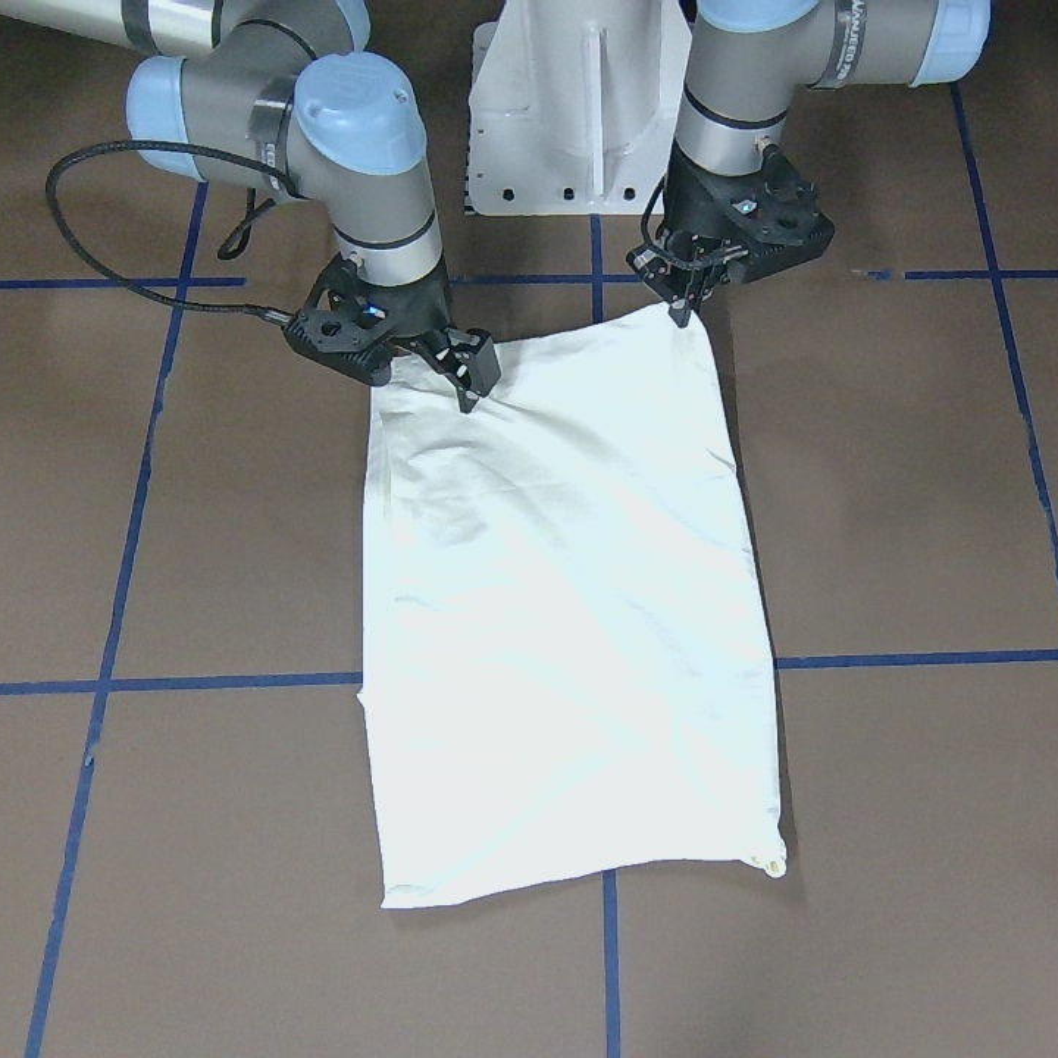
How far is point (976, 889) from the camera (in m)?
0.78
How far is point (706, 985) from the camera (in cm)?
73.3
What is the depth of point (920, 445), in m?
0.93
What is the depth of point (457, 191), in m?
1.03
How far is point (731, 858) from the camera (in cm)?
77.4
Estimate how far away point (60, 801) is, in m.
0.77
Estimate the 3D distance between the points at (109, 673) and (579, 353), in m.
0.47
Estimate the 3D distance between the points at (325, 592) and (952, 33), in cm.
63.4
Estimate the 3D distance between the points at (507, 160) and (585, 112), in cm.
10.0
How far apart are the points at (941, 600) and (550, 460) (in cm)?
36.1
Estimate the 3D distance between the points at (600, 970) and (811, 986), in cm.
15.5
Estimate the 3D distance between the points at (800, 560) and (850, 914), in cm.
29.0
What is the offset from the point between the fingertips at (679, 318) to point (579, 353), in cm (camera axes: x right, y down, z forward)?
-9.0, 2.8, 2.0
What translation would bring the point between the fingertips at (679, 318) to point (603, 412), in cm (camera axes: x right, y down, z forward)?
-6.9, 8.1, 1.6
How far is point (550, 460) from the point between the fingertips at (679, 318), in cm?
17.0
